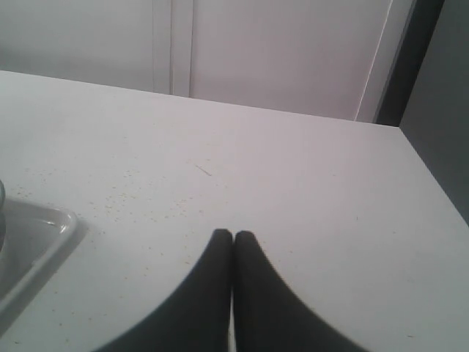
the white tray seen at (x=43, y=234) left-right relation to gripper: Left.
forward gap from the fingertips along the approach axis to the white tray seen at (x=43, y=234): 0.221 m.
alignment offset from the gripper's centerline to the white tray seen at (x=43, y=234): Left: 0.190 m, down: 0.128 m.
